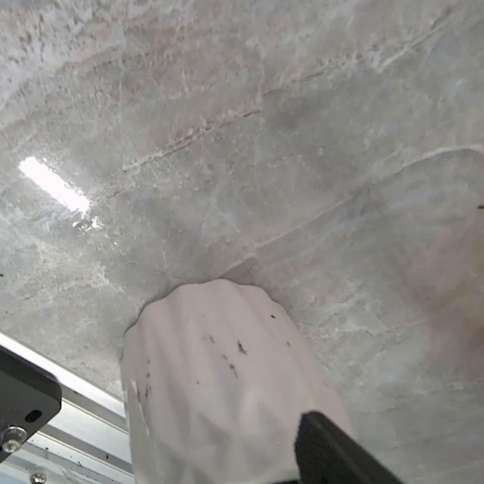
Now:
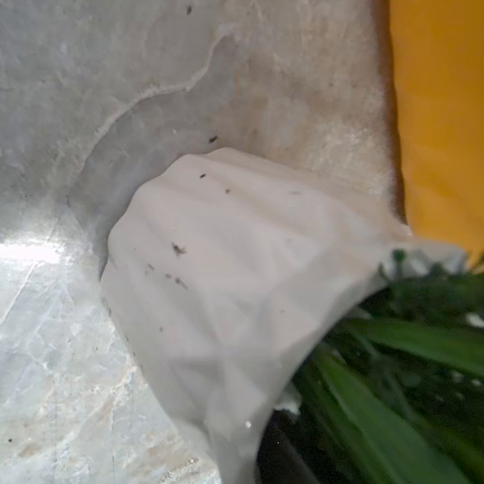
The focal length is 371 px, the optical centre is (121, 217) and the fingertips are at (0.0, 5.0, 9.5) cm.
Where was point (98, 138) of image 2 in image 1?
[422, 158]
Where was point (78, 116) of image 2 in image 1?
[425, 134]
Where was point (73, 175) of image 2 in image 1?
[387, 173]
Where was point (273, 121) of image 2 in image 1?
out of view
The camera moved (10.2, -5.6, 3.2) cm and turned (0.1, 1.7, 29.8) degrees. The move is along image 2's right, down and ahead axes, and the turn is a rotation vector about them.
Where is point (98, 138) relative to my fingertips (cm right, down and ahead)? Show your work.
Match in image 1: (422, 158)
Lens distortion: small
Without the rotation = (422, 158) rotated by (-0.1, -1.7, -29.8) degrees = (338, 24)
Parallax in x = 338 - 98 = 240 px
Pixels from centre = 338 - 121 = 217 px
Depth = (focal length * move right - pixels from centre * move ahead) / parallax = (371 * 10.2 - 217 * 3.2) / 240 = (3784.2 - 694.4) / 240 = 3089.8 / 240 = 12.9 cm
Right of the camera: about -0.8 cm
Down from the camera: about -2.5 cm
From the fingertips = (right, down, depth) - fingertips = (-0.8, -2.5, 12.9) - (0.0, 5.0, 9.5) = (-0.8, -7.5, 3.4) cm
Between the fingers? no
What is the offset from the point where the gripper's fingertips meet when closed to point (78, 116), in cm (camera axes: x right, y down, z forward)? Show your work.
Match in image 1: (425, 134)
Lens distortion: small
Without the rotation = (425, 134) rotated by (-0.1, -1.7, -29.8) degrees = (329, 2)
Parallax in x = 329 - 78 = 251 px
Pixels from centre = 329 - 121 = 208 px
Depth = (focal length * move right - pixels from centre * move ahead) / parallax = (371 * 10.2 - 208 * 3.2) / 251 = (3784.2 - 665.6) / 251 = 3118.6 / 251 = 12.4 cm
Right of the camera: about -1.5 cm
Down from the camera: about -3.1 cm
From the fingertips = (right, down, depth) - fingertips = (-1.5, -3.1, 12.4) - (0.0, 5.0, 9.5) = (-1.5, -8.1, 2.9) cm
Between the fingers? no
